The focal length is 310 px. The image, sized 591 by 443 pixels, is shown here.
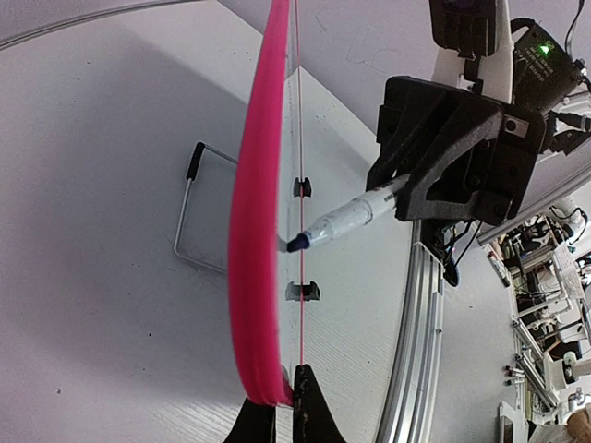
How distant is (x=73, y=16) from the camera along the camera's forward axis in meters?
0.364

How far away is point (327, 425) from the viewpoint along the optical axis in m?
0.061

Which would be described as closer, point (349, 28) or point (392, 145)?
point (392, 145)

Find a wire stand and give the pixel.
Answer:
(195, 162)

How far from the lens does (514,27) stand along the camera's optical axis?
15.9 centimetres

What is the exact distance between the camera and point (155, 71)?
0.411 metres

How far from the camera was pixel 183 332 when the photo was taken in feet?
0.870

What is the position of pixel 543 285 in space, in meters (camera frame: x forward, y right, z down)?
(2.934, 3.167, 0.864)

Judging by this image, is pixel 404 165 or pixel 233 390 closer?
pixel 404 165

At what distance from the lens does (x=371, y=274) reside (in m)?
0.465

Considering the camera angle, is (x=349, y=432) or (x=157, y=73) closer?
(x=349, y=432)

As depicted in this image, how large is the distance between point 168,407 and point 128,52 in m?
0.475

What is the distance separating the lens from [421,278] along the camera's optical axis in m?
0.529

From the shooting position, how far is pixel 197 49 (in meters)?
0.499

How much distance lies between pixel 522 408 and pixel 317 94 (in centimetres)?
96.6

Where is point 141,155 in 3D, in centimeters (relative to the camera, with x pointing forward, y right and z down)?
(33.1, -16.8, -6.9)

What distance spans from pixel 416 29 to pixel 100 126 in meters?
0.664

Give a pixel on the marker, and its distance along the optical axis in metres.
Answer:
[346,217], 0.096 metres

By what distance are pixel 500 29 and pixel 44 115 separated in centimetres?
41.7
